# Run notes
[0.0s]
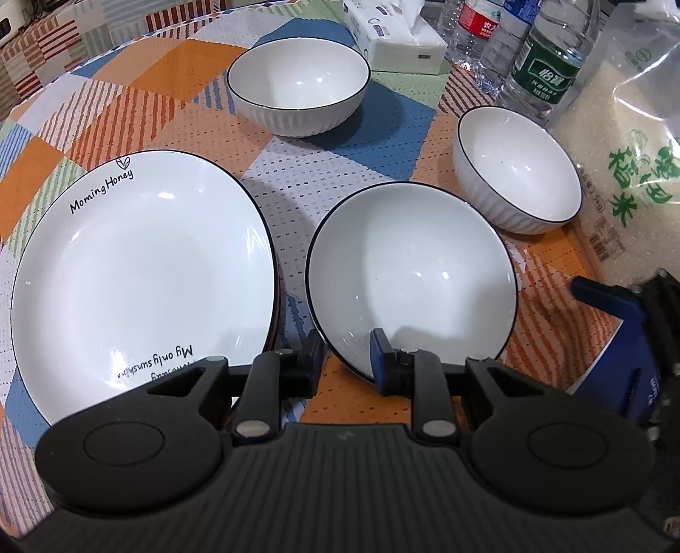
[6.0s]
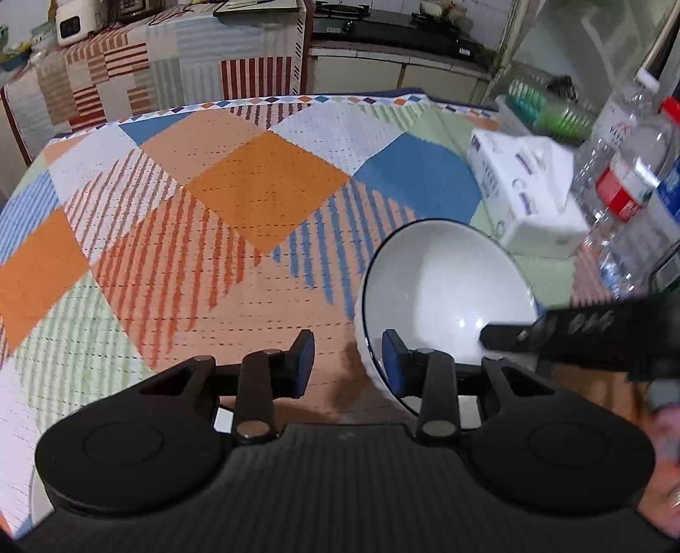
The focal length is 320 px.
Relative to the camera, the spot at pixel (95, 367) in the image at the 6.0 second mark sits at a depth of 17 centimetres.
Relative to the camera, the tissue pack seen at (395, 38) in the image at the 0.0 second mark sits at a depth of 28 centimetres.
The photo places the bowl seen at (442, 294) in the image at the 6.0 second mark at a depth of 19 centimetres.
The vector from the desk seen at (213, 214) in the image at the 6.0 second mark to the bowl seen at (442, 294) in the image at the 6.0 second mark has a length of 20 centimetres.
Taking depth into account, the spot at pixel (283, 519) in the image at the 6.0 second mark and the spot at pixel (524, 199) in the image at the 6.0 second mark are 28 centimetres apart.
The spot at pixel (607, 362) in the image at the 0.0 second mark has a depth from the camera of 20 centimetres.
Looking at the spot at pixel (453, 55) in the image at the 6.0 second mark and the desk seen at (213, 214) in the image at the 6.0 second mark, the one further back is the spot at pixel (453, 55) in the image at the 6.0 second mark.
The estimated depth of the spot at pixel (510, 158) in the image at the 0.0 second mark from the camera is 25 centimetres.
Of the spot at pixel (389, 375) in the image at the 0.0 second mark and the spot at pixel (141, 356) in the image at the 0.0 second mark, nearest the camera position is the spot at pixel (389, 375) in the image at the 0.0 second mark.
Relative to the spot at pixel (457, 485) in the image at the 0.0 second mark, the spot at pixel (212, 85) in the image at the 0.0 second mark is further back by 25 centimetres.
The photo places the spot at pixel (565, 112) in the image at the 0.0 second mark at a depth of 23 centimetres.
